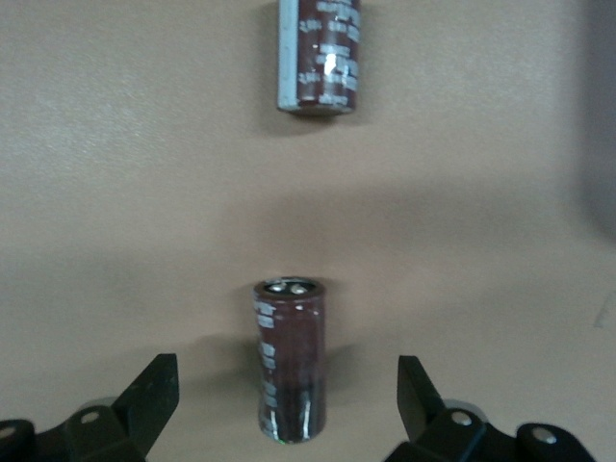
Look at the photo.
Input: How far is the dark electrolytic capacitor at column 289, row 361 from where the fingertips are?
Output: 1.0 in
